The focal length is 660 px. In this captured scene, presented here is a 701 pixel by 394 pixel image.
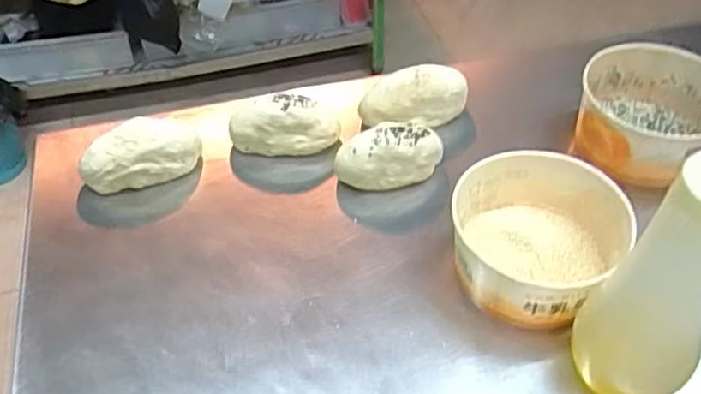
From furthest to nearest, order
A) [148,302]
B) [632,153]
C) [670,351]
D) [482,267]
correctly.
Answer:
1. [632,153]
2. [148,302]
3. [482,267]
4. [670,351]

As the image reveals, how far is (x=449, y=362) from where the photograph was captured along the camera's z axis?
0.486 meters

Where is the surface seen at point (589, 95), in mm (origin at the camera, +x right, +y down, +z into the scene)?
(225, -96, 624)

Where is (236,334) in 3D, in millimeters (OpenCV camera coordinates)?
(-86, 104, 500)

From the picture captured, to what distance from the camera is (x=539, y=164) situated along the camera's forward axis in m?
0.542

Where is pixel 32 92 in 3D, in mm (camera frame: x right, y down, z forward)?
(-942, -312, 1968)

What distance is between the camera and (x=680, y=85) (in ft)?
2.123

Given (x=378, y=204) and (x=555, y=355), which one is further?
(x=378, y=204)

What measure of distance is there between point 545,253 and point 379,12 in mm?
1588

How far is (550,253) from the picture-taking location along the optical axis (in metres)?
0.534

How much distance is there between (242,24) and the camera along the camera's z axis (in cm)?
194.0

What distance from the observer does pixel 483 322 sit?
511 mm

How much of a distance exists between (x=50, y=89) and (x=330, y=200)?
1.662 meters

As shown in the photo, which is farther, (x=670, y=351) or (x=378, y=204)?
(x=378, y=204)

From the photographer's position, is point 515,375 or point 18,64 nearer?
point 515,375

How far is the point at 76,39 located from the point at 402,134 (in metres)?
1.611

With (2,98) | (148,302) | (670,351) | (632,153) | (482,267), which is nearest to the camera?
(670,351)

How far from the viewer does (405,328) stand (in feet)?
1.650

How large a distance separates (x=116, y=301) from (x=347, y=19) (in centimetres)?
159.3

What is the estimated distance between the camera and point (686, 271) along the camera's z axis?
376 mm

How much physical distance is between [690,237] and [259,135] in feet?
1.245

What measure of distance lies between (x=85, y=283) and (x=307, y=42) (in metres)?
1.584

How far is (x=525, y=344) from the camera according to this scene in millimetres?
501
